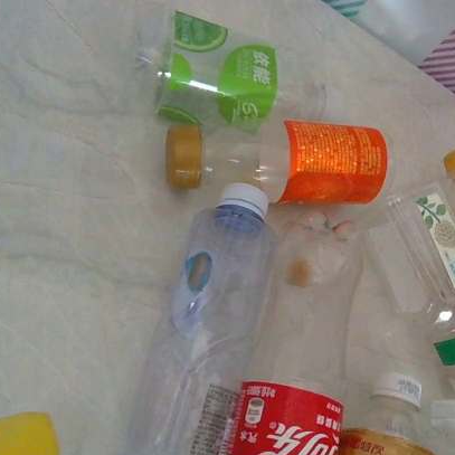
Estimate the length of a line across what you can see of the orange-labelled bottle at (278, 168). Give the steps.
True span: about 5.3 cm
Edge pixels: (278, 122), (278, 202)
Span in pixels = 202 - 122 = 80 px
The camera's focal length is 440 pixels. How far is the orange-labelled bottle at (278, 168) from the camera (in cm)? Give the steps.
Distance from the camera = focal length * true span / span in pixels = 440 * 5.3 / 80 = 29.1 cm
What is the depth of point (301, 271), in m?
0.29
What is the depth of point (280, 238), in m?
0.31
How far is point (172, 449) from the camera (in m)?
0.21
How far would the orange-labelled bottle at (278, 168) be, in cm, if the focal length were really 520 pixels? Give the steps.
Distance from the camera = focal length * true span / span in pixels = 520 * 5.3 / 80 = 34.5 cm
